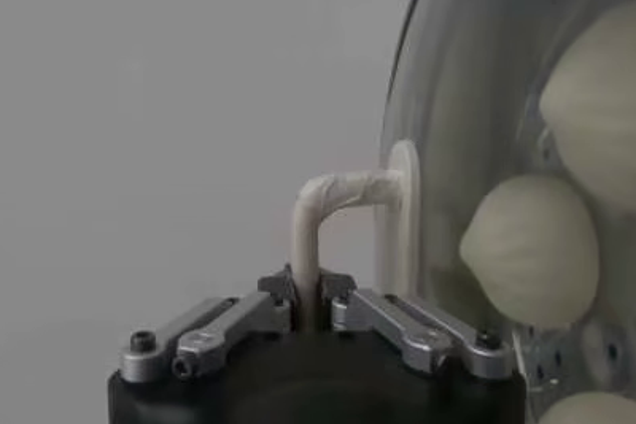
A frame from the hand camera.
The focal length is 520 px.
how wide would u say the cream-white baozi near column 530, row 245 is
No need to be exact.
Around 6 cm, I'd say.
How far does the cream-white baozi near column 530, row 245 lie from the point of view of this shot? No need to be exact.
Maybe 25 cm.
